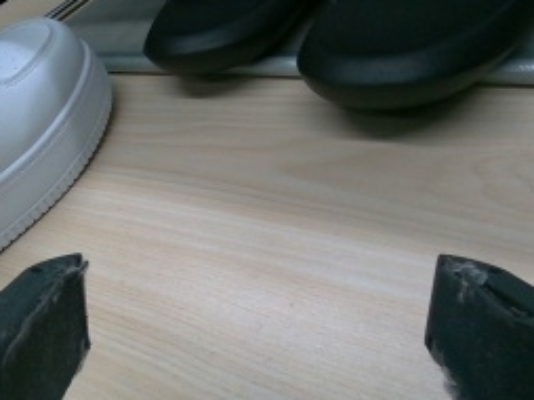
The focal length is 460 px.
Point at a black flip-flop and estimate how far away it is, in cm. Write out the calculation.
Position in the image: (398, 51)
Edge pixels: (299, 52), (511, 52)
Apparent span = 511 - 299 = 212 px
Real span ≈ 8.3 cm
Distance from the camera = focal length · real span / apparent span = 460 · 8.3 / 212 = 18.0 cm
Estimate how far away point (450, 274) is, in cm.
8.4
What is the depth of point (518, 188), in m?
0.164
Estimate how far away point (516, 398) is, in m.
0.070
